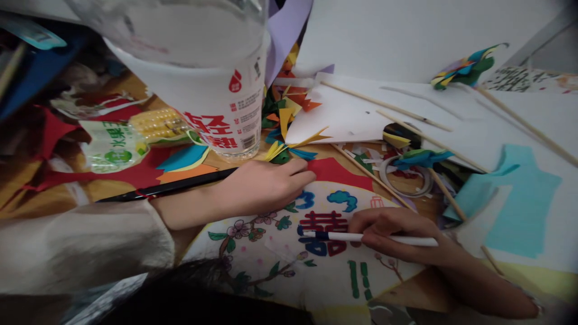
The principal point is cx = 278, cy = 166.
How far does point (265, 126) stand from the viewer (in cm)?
19.7

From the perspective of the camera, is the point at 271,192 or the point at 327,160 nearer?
the point at 271,192

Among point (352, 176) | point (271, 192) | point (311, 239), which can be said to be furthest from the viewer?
point (352, 176)

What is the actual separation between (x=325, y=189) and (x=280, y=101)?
168mm

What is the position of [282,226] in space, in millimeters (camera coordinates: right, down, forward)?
(5, 98, 175)

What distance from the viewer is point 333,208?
0.191 m

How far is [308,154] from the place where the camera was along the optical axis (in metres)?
0.202

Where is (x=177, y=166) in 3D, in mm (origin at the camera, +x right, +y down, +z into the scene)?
(-132, 1, 188)

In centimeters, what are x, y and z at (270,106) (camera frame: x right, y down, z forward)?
(-1.0, -10.4, 18.8)

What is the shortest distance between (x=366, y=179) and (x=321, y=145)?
98mm

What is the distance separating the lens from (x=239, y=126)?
101mm

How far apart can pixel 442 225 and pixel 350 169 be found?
174mm

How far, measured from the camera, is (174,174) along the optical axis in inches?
7.22

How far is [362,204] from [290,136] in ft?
0.533

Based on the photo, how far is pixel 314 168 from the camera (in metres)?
0.212

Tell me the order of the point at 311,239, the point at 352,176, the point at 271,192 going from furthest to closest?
the point at 352,176 > the point at 311,239 > the point at 271,192

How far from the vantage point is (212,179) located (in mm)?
178

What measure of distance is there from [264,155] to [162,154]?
136mm

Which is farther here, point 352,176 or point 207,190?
point 352,176

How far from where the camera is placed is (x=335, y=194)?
199mm

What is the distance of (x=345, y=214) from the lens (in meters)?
0.190

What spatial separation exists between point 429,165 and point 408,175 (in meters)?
0.040
